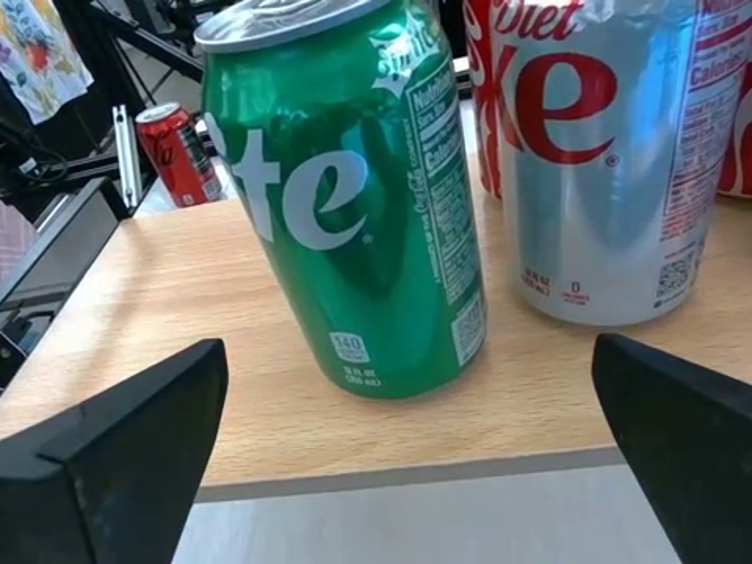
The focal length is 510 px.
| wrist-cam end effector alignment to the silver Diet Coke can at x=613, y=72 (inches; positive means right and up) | [2.0, 2.3] |
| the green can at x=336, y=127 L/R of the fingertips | left |
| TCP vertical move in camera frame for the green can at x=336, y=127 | up |
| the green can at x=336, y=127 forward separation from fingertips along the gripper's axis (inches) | 0.8 |
